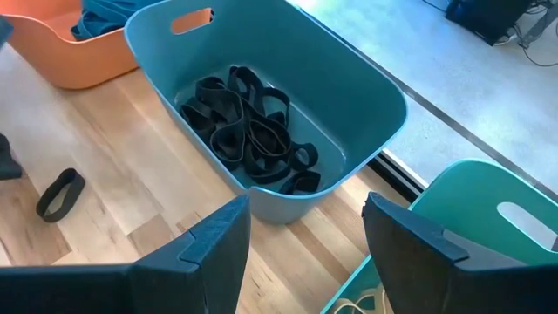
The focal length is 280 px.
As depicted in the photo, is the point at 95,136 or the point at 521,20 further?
the point at 521,20

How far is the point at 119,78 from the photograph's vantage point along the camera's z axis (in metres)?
0.395

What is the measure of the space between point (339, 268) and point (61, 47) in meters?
0.386

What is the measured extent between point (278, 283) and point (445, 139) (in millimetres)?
1617

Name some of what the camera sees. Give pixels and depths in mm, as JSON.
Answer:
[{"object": "slate basket", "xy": [366, 97], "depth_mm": 323}]

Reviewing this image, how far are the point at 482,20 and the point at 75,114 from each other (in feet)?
9.142

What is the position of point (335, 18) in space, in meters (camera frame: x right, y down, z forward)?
(0.378, -1.026, 2.086)

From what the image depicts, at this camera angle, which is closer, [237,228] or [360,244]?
[237,228]

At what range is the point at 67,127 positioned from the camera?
34.3 cm

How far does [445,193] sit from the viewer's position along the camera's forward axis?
0.278m

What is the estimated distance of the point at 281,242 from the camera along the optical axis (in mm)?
310

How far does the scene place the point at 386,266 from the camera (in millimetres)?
86

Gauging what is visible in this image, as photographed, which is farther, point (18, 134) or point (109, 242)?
point (18, 134)

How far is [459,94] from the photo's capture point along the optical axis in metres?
1.824

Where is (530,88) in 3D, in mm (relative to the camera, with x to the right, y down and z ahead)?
(1737, -486, 1979)

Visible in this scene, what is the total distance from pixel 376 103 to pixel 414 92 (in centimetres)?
166.4

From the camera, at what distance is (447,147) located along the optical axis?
1.566 meters

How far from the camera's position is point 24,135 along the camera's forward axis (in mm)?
329
